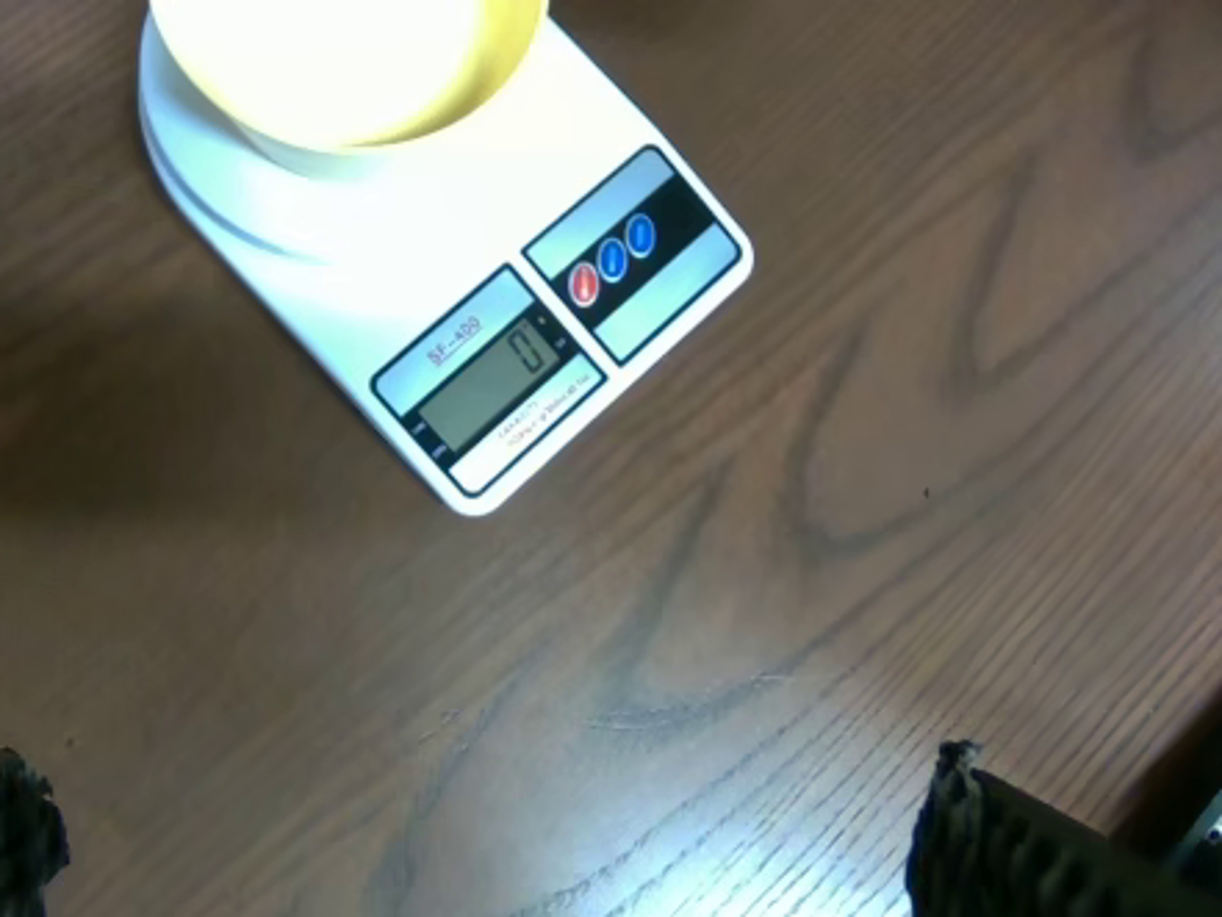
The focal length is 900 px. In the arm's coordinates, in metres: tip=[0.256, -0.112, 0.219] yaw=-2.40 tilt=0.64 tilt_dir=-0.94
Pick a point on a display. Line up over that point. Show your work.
Display: pixel (519, 358)
Going straight down, the gripper lands at: (436, 709)
Offset right in the image ≈ 0.026 m
Offset up in the image ≈ 0.122 m
Image right, in the arm's axes = (cos(yaw), sin(yaw)) = (cos(-2.40), sin(-2.40)) = (-0.737, -0.675)
Image up, in the arm's axes = (-sin(yaw), cos(yaw)) = (0.675, -0.737)
Move = offset right × image right + offset up × image up = 0.026 × (-0.737, -0.675) + 0.122 × (0.675, -0.737) = (0.063, -0.107) m
Target = tip + move = (0.256, -0.112) + (0.063, -0.107) = (0.319, -0.219) m
Length of the move = √(0.063² + (-0.107)²) = 0.124 m
Lined up before moving (within 0.02 m)? 0.124 ≥ 0.02, so no
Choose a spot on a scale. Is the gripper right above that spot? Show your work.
Scale: pixel (489, 278)
Going straight down, the gripper lands at: (436, 709)
Offset right in the image ≈ 0.014 m
Offset up in the image ≈ 0.150 m
Image right, in the arm's axes = (cos(yaw), sin(yaw)) = (cos(-2.40), sin(-2.40)) = (-0.737, -0.675)
Image up, in the arm's axes = (-sin(yaw), cos(yaw)) = (0.675, -0.737)
Move = offset right × image right + offset up × image up = 0.014 × (-0.737, -0.675) + 0.150 × (0.675, -0.737) = (0.091, -0.120) m
Target = tip + move = (0.256, -0.112) + (0.091, -0.120) = (0.347, -0.232) m
Length of the move = √(0.091² + (-0.120)²) = 0.151 m
Lined up (within 0.02 m)? 0.151 ≥ 0.02, so no
